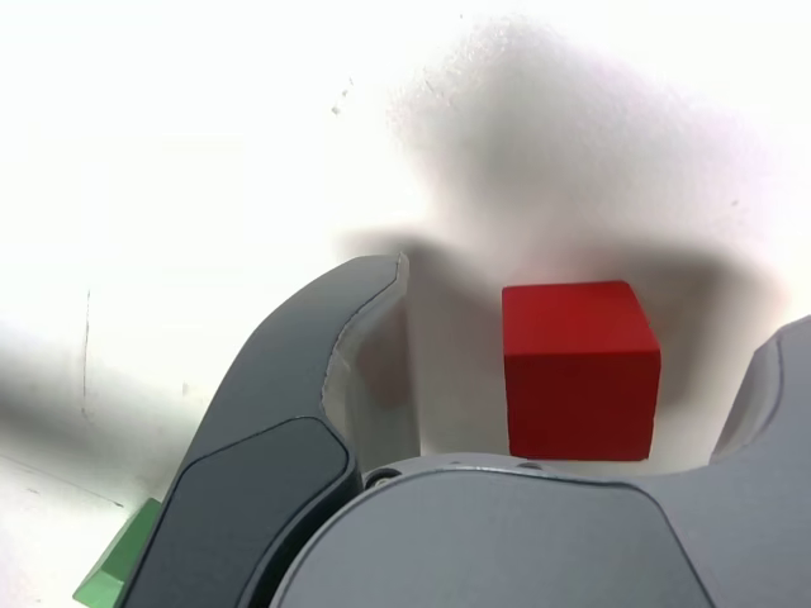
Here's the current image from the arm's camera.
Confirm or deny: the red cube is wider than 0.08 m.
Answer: nope
